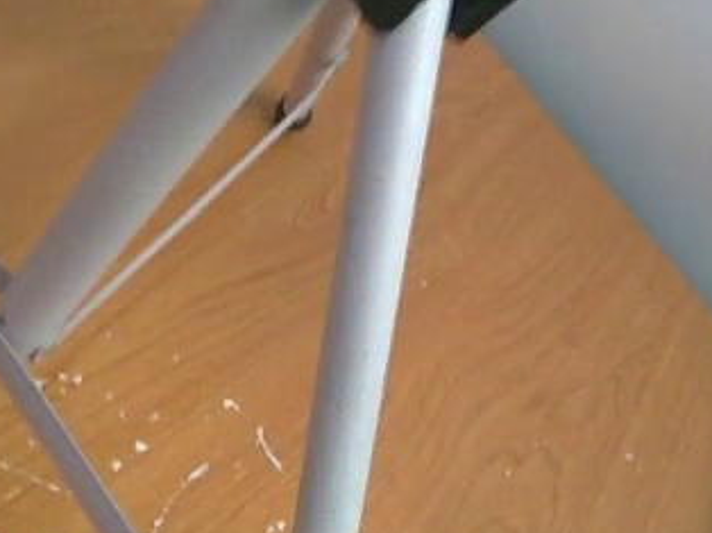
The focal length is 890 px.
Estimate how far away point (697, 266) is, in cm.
74.1
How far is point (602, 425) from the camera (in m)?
0.527
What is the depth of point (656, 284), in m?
0.668
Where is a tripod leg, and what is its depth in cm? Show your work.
Pixel: (400, 78)
Edge pixels: (315, 396), (380, 407)
Apparent span = √((380 - 315)² + (407 - 396)²) = 66 px
Physical span ≈ 1.2 cm
Depth = focal length · physical span / apparent span = 890 · 1.2 / 66 = 16.2 cm
